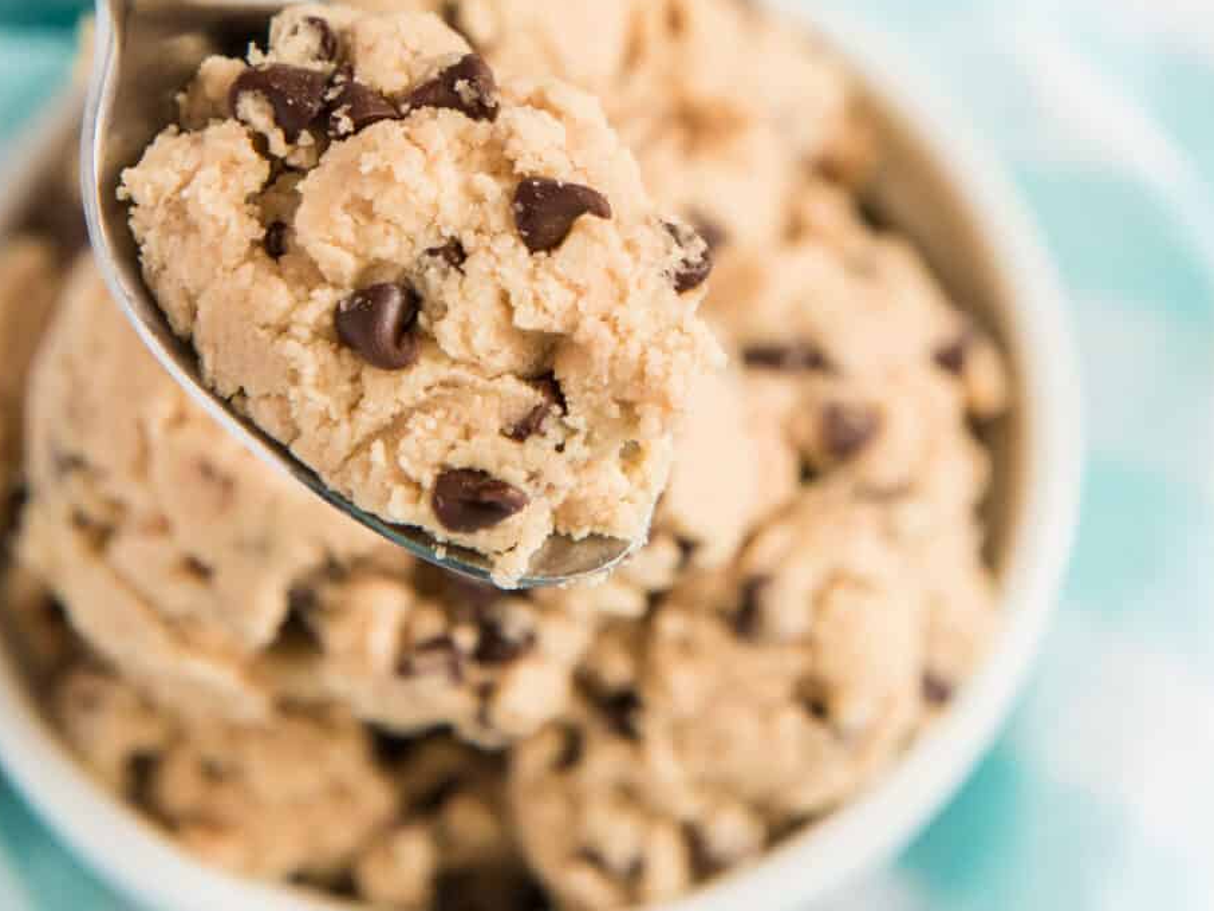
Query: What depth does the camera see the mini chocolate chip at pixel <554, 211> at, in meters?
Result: 0.216 m
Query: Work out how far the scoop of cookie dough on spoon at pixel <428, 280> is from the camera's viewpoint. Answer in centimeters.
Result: 22.3 cm
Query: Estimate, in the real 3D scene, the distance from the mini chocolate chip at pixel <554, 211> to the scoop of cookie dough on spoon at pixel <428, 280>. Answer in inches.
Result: 0.5 in
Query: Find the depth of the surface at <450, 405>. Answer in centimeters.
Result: 22.5 cm
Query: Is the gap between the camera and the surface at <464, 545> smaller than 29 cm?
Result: yep
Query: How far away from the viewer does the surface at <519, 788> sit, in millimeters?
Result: 288 mm
